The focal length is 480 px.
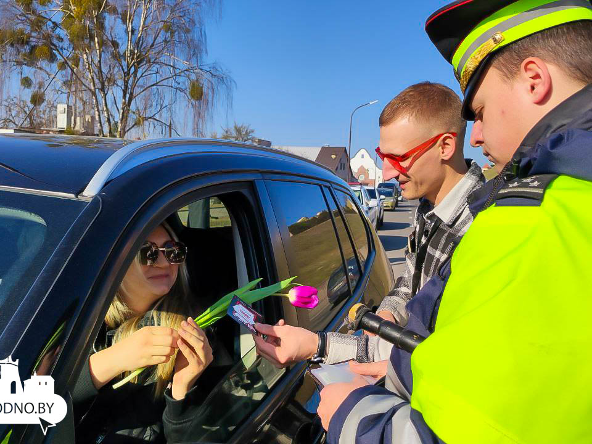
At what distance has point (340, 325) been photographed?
230 centimetres

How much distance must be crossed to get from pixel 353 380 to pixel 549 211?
761 mm

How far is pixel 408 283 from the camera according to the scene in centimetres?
260

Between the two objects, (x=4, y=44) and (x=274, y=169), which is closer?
(x=274, y=169)

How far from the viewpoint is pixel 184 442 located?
4.31 feet

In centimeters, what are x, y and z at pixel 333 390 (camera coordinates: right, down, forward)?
(10, 44, 125)

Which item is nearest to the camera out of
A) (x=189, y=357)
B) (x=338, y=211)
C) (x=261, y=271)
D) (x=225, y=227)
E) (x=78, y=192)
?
(x=78, y=192)

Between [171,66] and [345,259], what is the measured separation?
19.2 m

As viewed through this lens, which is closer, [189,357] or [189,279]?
[189,357]

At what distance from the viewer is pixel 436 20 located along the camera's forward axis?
1.43 metres

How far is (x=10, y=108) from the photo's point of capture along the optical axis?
1801cm

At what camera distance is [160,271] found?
175 centimetres

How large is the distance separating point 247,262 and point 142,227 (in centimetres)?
75

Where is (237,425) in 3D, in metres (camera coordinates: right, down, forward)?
(-0.18, 0.63, 1.48)

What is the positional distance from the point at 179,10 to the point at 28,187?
68.8ft

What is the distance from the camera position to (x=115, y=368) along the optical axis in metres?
1.37

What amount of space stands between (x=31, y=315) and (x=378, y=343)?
1.35 m

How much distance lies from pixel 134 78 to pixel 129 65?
0.53 m

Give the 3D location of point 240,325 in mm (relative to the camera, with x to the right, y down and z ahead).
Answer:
(-212, 402, 1848)

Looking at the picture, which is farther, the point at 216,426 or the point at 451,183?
the point at 451,183

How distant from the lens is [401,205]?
4179 centimetres

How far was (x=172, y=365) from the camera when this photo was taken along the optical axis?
5.05ft

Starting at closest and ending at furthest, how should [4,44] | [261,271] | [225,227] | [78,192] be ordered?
[78,192], [261,271], [225,227], [4,44]
